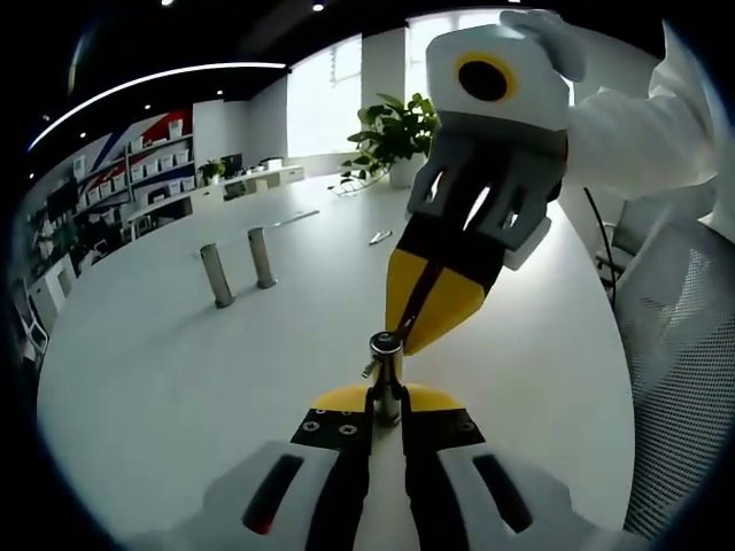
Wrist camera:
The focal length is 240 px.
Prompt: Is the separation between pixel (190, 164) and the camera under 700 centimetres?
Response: yep

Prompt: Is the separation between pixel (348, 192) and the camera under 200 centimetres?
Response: yep

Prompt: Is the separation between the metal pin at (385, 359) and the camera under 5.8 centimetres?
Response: nope

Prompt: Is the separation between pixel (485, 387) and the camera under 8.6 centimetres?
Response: nope

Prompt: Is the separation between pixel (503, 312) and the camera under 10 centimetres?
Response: nope

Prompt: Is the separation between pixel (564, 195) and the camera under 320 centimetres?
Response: yep

